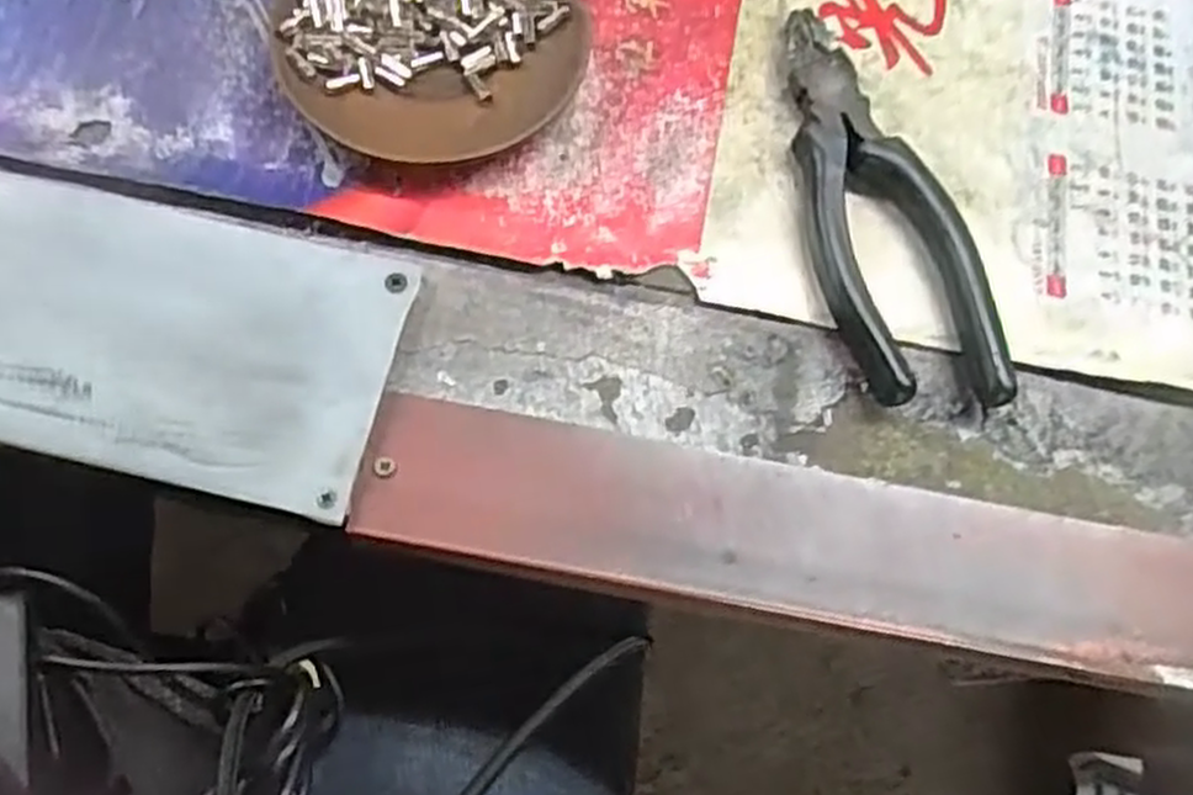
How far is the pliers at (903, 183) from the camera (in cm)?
36.0
